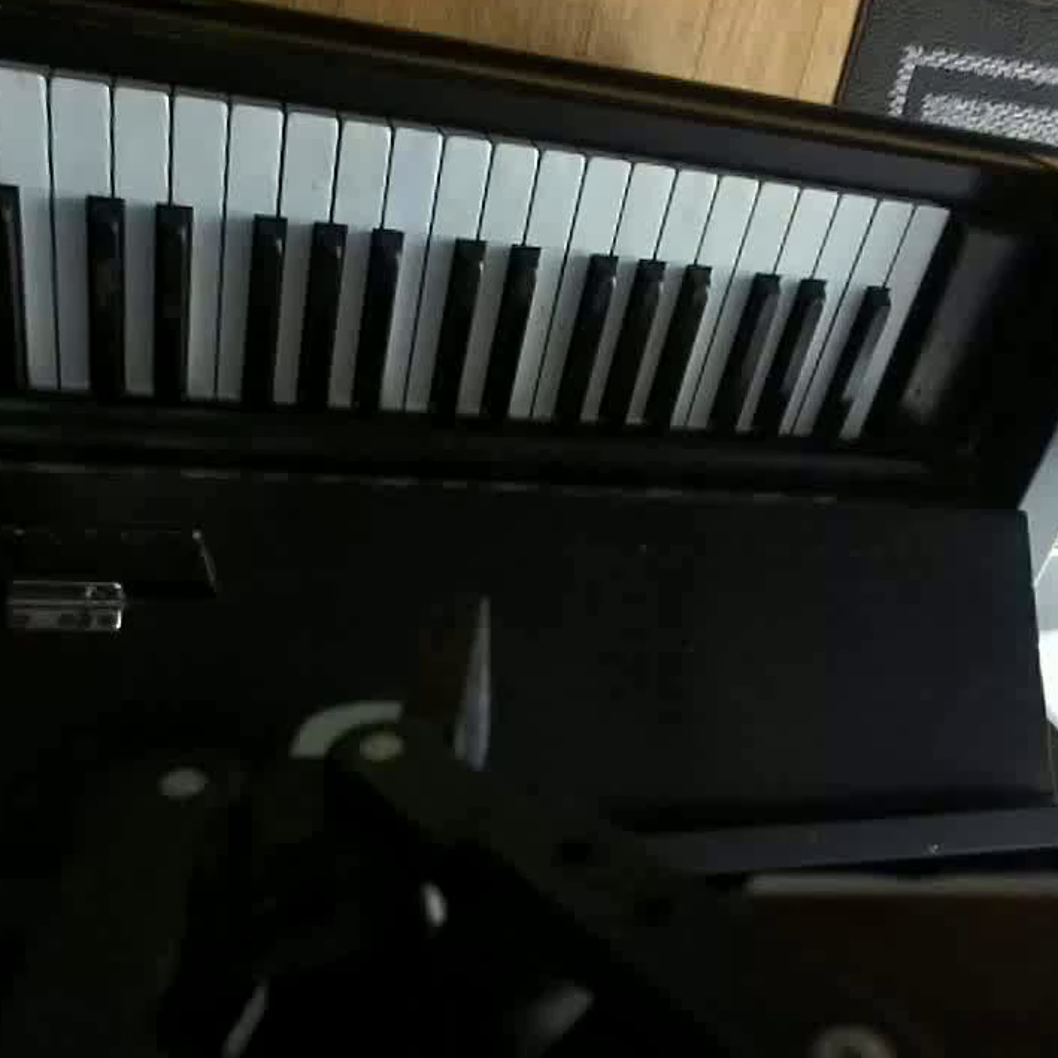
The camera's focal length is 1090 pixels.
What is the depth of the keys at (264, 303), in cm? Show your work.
True size ≈ 9.6 cm
Edge pixels: (256, 405), (271, 217)
Apparent size = √((271 - 256)² + (405 - 217)²) = 189 px
Depth = focal length · true size / apparent size = 1090 · 9.6 / 189 = 55.4 cm
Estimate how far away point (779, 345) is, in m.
0.61
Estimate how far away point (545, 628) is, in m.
0.53
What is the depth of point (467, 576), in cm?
52.6
